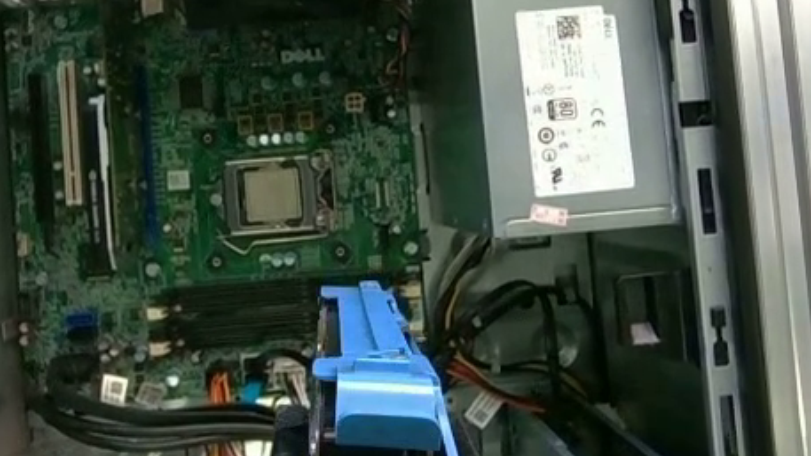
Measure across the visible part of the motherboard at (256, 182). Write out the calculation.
Real size ≈ 24.2 cm
Opposite edges: (14, 195), (414, 174)
Size in the image = √((414 − 14)² + (195 − 174)²) = 401 px
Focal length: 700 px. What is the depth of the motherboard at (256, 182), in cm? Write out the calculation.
Depth = focal length × real size / size in the image = 700 × 24.2 / 401 = 42.2 cm
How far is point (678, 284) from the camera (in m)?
0.290
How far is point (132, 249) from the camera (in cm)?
38.6
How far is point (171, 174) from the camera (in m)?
0.423
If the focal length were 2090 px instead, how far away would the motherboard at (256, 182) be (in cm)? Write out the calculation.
Depth = focal length × real size / size in the image = 2090 × 24.2 / 401 = 126.1 cm
